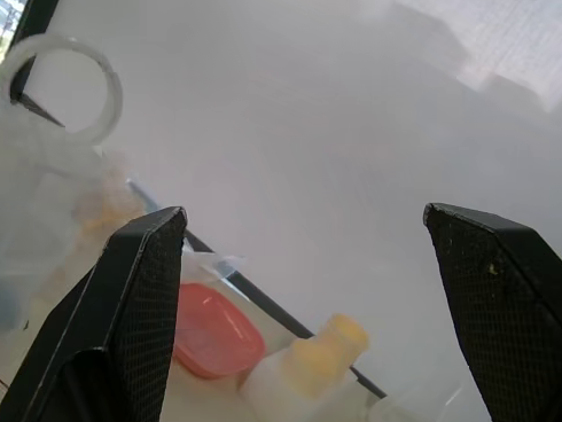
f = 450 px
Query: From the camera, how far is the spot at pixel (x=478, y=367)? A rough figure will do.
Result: It's roughly 8 centimeters from the lens.
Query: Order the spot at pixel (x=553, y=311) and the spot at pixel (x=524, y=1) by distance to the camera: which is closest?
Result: The spot at pixel (x=553, y=311), by the look of it.
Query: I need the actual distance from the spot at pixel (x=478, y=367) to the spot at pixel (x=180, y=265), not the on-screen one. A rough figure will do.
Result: About 6 centimeters apart.
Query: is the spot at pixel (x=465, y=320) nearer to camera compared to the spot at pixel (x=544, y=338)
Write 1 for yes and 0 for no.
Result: 0
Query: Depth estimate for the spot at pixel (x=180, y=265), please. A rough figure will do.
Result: That's 10 centimeters.
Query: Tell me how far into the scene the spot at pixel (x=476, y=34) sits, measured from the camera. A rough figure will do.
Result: The camera is 61 centimeters from the spot at pixel (x=476, y=34).
